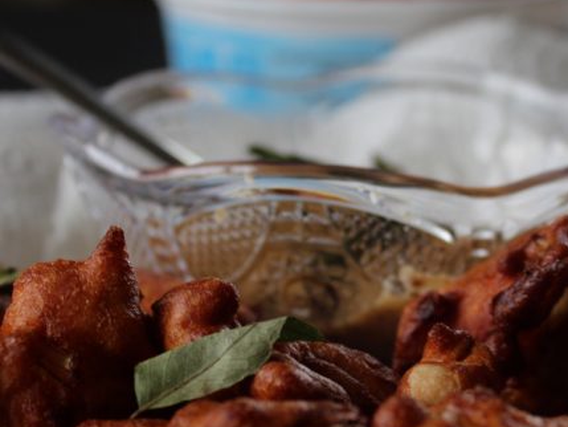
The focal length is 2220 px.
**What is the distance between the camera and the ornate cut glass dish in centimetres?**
40.3

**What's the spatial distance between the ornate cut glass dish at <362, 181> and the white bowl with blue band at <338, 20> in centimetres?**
20.7

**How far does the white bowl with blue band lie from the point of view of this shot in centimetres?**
60.4

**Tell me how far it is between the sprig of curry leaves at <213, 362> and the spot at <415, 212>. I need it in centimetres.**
8.8

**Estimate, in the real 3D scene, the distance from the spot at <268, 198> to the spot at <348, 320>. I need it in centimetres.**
2.8

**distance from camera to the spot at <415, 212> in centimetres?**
40.7

